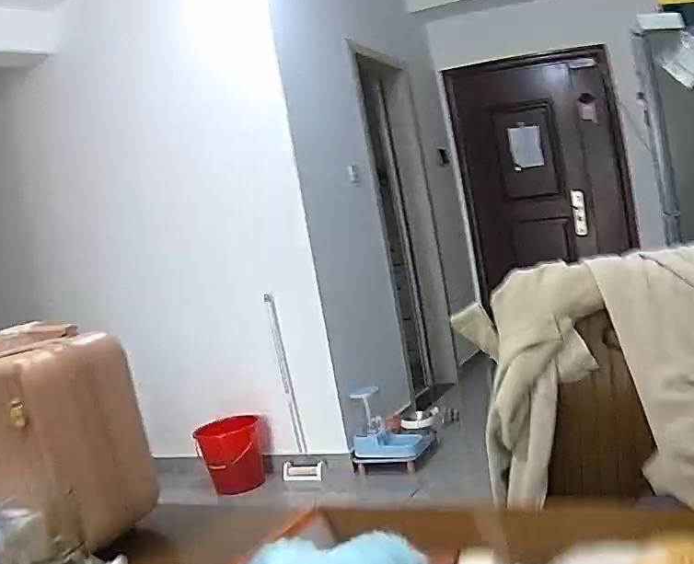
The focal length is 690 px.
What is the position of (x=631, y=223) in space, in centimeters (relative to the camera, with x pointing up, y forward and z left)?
(48.2, 438.7, -190.4)

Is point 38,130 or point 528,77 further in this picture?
point 528,77

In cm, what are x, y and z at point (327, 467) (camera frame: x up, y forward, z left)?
(-83.9, 302.2, 9.1)

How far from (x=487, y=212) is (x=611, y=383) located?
3.885 m

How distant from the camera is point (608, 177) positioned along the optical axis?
443.1cm

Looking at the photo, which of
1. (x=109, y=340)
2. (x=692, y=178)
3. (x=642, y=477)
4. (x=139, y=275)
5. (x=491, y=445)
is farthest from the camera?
(x=139, y=275)

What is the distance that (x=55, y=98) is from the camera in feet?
11.315

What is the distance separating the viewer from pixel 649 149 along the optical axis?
4260 millimetres

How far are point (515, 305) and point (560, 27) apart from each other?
3.939 metres

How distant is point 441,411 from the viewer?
3.424m

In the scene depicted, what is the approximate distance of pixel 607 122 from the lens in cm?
438.3

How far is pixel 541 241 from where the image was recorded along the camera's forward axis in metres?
4.689

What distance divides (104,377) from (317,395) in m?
2.366

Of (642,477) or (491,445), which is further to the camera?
(491,445)

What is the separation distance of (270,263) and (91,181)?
115.8cm

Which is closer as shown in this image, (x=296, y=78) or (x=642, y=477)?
(x=642, y=477)

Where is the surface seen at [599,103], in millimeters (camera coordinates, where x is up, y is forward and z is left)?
(1307, 4393, -1681)

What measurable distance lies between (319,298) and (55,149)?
5.830ft

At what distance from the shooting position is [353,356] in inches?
125.18

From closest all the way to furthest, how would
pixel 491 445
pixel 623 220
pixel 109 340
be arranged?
pixel 109 340, pixel 491 445, pixel 623 220

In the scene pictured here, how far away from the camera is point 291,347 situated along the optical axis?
3046 millimetres

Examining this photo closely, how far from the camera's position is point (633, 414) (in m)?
1.019

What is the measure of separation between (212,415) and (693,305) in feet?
8.783
